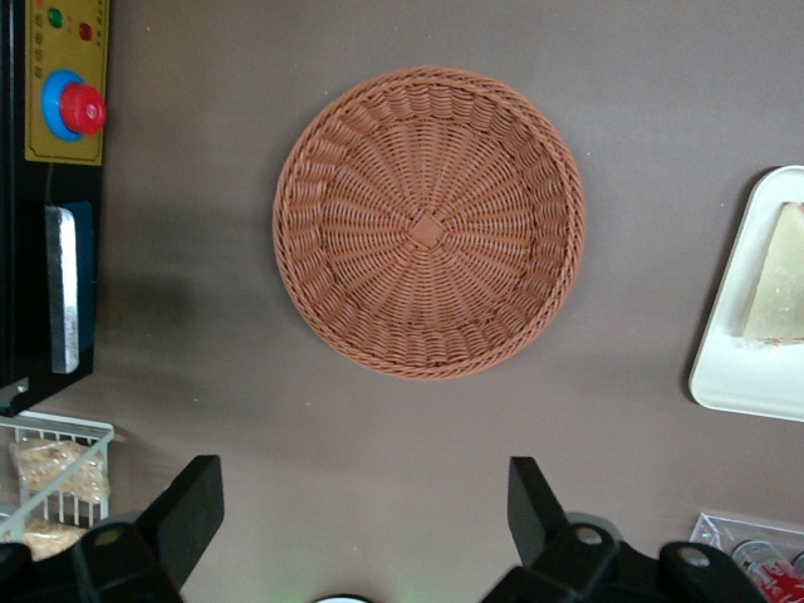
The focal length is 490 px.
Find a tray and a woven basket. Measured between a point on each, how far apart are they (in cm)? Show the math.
Tray: pixel (749, 377), depth: about 54.2 cm
Woven basket: pixel (429, 206), depth: about 49.2 cm
Difference across the image: about 40.4 cm
Depth difference = 54.2 - 49.2 = 5.0 cm
Distance = sqrt(difference across the image^2 + depth difference^2) = sqrt(40.4^2 + 5.0^2) = 40.7 cm
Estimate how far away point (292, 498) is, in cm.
61.5
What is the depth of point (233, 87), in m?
0.481
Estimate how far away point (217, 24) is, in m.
0.466
